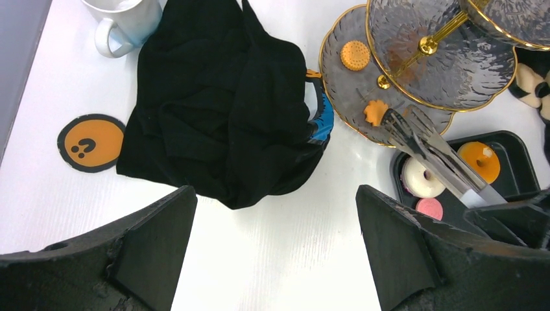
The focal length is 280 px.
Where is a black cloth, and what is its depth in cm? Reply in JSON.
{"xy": [218, 133], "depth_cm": 36.3}
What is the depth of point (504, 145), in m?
0.472
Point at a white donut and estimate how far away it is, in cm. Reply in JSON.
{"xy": [423, 184], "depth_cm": 41.2}
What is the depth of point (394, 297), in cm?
10.3
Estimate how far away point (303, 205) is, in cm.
41.2
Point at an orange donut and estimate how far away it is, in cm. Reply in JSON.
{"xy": [476, 153], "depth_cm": 43.3}
